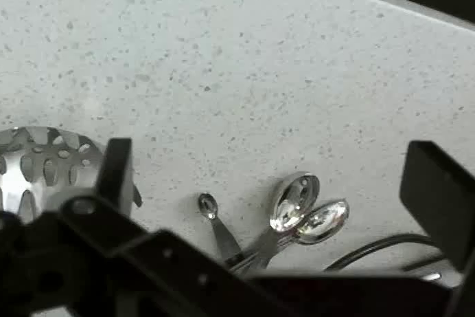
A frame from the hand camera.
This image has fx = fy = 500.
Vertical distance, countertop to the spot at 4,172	2cm
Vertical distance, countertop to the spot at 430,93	0cm
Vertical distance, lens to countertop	24cm
